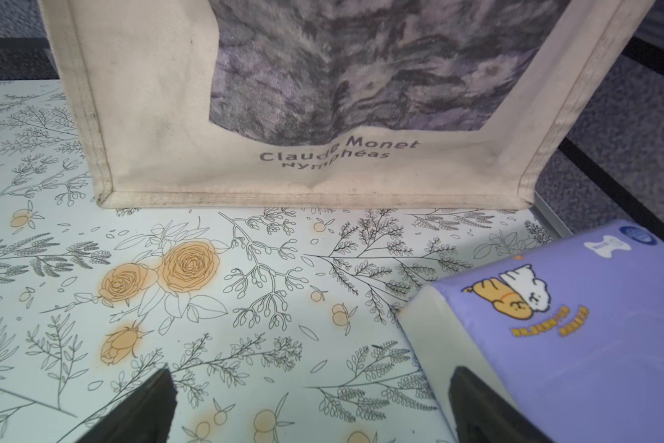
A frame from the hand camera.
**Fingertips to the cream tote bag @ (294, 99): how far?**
Close to 12.2 cm.

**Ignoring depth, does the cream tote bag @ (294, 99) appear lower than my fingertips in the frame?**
No.

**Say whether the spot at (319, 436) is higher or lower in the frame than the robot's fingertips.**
The spot at (319, 436) is lower in the frame.

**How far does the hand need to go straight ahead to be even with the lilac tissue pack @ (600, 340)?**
Estimated 1.8 cm.

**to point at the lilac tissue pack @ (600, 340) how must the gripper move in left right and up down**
11.3 cm to the right and 0.0 cm up should do it.

